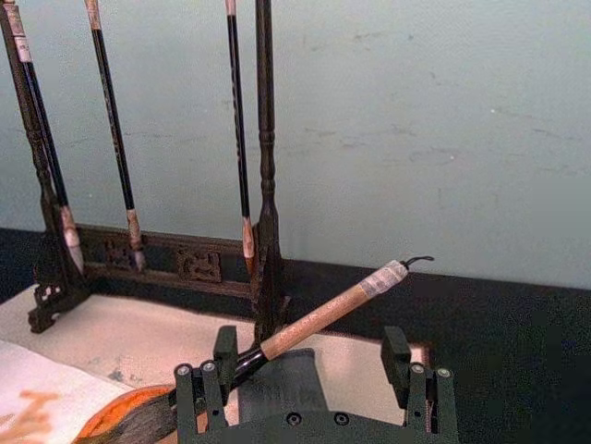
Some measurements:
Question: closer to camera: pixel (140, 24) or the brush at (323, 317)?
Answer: The brush at (323, 317)

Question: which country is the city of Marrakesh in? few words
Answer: Morocco

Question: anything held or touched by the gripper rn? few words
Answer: Possibly the large brush, contact unclear

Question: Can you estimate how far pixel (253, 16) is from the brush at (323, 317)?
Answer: Approx. 14.3 inches

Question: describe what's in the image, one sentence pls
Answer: A robot gripper's view of a dark carved wooden rack with brushes hanging from it, with a larger wooden-handled brush in the foreground and a plain wall behind.

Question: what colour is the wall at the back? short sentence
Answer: The wall is a pale grey-green.

